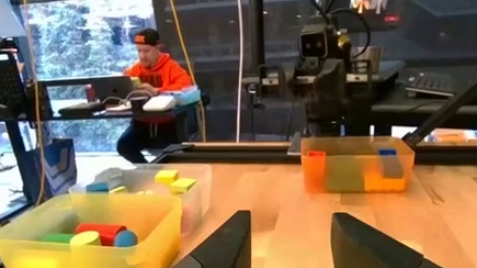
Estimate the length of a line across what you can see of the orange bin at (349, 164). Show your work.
True span ≈ 17.9 cm
Edges: (302, 164), (412, 164)
Apparent span = 412 − 302 = 110 px
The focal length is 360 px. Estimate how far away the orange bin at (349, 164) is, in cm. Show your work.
Depth = focal length × true span ÷ apparent span = 360 × 17.9 ÷ 110 = 58.6 cm
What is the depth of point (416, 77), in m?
1.18
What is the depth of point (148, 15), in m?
3.43
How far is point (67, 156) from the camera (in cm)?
305.3
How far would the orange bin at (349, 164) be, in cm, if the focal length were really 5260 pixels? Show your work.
Depth = focal length × true span ÷ apparent span = 5260 × 17.9 ÷ 110 = 855.9 cm
